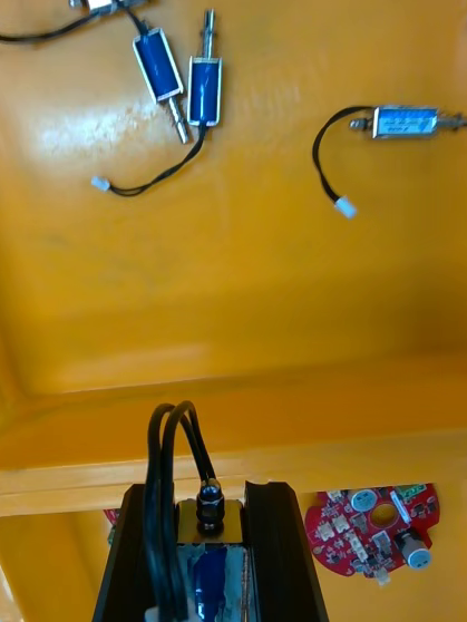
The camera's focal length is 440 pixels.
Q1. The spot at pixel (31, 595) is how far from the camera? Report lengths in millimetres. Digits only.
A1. 273

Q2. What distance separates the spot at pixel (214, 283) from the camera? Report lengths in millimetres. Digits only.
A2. 254

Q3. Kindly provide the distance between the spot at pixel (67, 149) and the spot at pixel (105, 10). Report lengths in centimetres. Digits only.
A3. 7.0

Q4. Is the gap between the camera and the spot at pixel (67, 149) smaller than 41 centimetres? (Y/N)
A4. Y

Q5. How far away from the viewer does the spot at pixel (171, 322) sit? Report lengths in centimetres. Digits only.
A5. 26.4

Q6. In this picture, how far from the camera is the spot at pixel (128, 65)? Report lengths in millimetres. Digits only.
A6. 213

